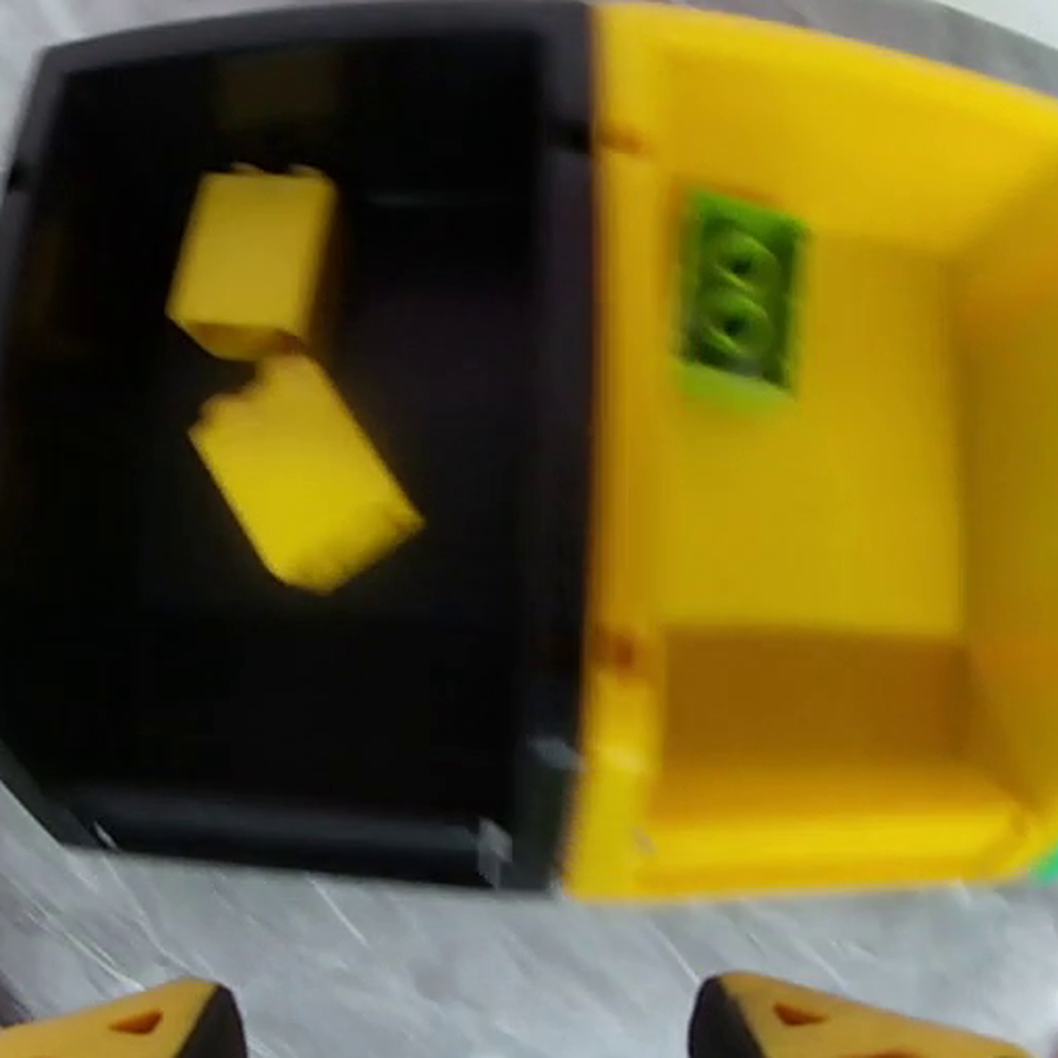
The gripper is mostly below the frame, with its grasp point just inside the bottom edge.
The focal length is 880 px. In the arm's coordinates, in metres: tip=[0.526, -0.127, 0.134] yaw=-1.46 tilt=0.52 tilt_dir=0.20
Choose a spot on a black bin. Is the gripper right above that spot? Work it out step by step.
Black bin: at (268, 685)
Spot straight below the gripper: (498, 847)
Offset right in the picture ≈ -0.059 m
Offset up in the picture ≈ 0.029 m
Picture right, in the arm's axes = (cos(yaw), sin(yaw)) = (cos(-1.46), sin(-1.46)) = (0.111, -0.994)
Picture up, in the arm's axes = (-sin(yaw), cos(yaw)) = (0.994, 0.111)
Move = offset right × picture right + offset up × picture up = -0.059 × (0.111, -0.994) + 0.029 × (0.994, 0.111) = (0.022, 0.062) m
Goal = tip + move = (0.526, -0.127) + (0.022, 0.062) = (0.548, -0.065) m
Length of the move = √(0.022² + 0.062²) = 0.066 m
Lined up (within 0.02 m)? 0.066 ≥ 0.02, so no
